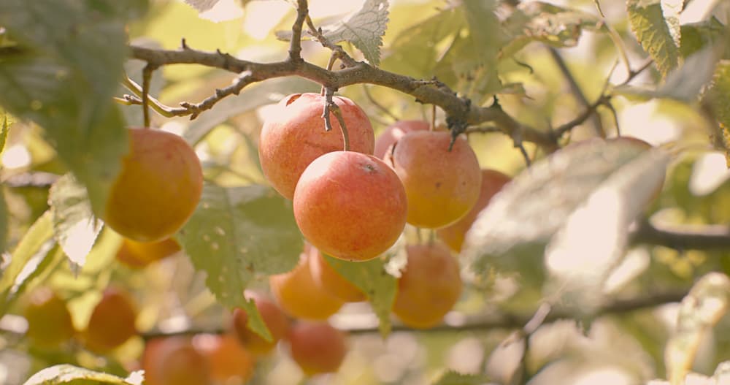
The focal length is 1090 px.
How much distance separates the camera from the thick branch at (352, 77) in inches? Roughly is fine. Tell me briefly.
It's about 14 inches away.
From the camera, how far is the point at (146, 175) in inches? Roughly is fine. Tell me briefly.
I'd estimate 13 inches.
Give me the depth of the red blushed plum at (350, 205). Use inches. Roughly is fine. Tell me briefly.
It's roughly 14 inches from the lens.
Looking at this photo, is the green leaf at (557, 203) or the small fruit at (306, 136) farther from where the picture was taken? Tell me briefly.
The farther one is the small fruit.
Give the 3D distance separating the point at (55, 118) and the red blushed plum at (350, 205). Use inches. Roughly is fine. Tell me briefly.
Looks like 4 inches.
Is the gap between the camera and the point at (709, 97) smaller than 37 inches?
yep
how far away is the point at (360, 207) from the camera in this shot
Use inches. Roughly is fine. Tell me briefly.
Looks like 14 inches.
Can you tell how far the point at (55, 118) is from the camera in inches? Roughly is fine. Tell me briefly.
About 12 inches.
